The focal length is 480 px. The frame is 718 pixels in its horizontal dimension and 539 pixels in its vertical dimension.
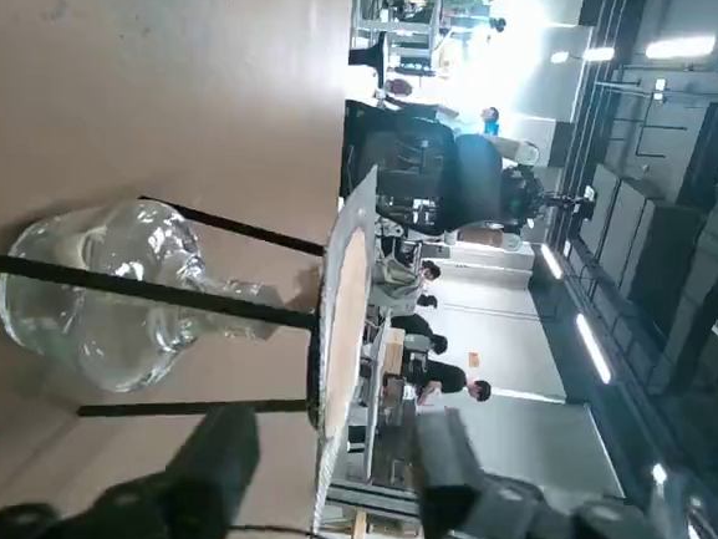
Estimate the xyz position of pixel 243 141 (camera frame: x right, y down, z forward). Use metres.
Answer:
(-0.092, -0.102, 0.386)

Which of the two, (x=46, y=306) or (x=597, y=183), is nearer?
(x=46, y=306)

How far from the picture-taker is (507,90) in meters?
5.545

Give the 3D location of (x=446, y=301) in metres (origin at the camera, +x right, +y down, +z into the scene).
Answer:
(1.129, 0.419, 6.210)

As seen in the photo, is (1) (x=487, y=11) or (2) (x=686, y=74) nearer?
(2) (x=686, y=74)

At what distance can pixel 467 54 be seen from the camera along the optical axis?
546.6 cm

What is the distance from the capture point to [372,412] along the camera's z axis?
2.693 meters

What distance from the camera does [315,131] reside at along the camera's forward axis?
0.600 m

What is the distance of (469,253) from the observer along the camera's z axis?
253.22 inches

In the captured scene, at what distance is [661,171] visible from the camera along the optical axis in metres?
4.623

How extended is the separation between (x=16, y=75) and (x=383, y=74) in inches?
66.45

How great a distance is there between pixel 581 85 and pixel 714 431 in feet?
12.723

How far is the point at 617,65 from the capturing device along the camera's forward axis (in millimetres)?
5401

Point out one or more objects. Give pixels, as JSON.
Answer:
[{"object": "net", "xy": [339, 329]}, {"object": "small clear glass flask", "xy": [110, 305]}]

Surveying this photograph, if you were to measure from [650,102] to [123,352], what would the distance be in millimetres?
5918

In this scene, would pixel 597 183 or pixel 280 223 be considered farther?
pixel 597 183

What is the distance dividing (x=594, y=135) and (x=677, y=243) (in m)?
1.860

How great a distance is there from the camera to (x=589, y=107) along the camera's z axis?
5534 millimetres
